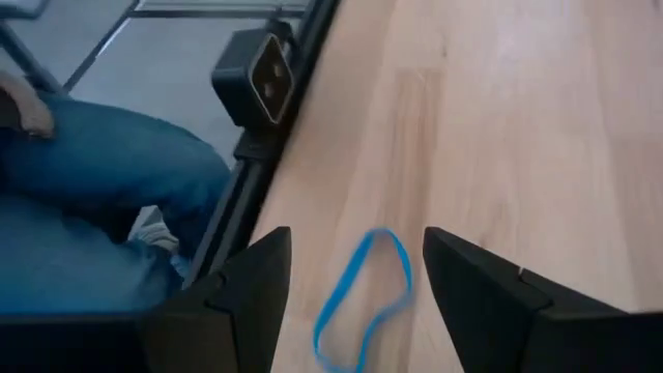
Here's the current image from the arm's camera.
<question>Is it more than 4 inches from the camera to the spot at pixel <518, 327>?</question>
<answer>No.</answer>
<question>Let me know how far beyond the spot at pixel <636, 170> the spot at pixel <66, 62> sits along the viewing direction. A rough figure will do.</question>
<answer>Approx. 65 inches.</answer>
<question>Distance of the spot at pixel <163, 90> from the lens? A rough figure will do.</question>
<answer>Approx. 61 inches.</answer>
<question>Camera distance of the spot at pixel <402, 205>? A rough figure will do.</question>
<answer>Approx. 7 inches.</answer>
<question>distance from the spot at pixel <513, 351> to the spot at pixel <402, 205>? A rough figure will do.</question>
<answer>Approx. 5 inches.</answer>
